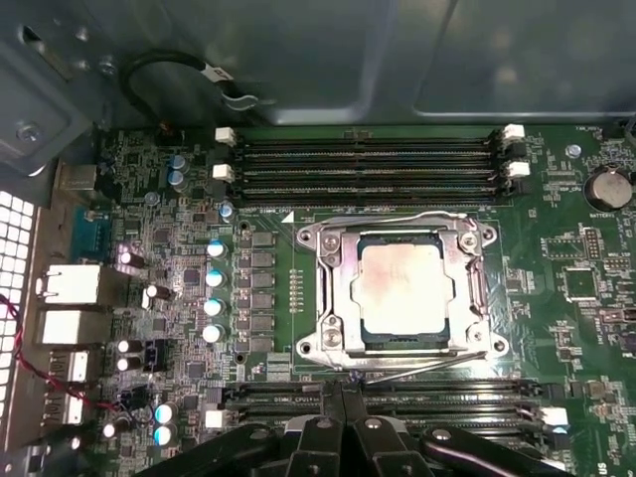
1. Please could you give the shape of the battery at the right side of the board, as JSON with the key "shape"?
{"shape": "round"}
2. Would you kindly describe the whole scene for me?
The photo looks down into a metal computer case holding a circuit board. A processor sits in a metal-framed socket near the middle, with rows of long memory slots above and below it. The dark jaws of a gripper reach in from the bottom edge, and various connectors line the left side.
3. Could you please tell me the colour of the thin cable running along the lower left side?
Red
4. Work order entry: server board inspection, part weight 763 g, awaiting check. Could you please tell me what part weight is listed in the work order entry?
763 g
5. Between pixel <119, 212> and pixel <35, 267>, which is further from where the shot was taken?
Pixel <119, 212>.
